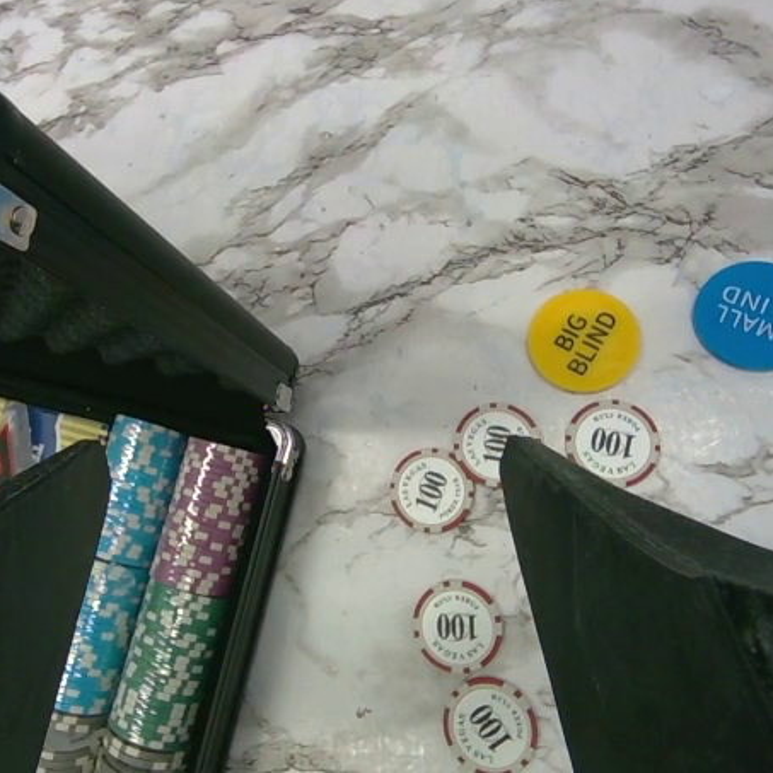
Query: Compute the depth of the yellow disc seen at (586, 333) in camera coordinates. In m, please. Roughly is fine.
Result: Close to 0.32 m.
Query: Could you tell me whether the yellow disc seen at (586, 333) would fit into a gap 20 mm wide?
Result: no
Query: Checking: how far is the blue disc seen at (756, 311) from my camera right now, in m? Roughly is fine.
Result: Estimated at 0.29 m.
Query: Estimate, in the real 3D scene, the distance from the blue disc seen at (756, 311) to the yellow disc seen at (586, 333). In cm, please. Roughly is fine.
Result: Approximately 7 cm.
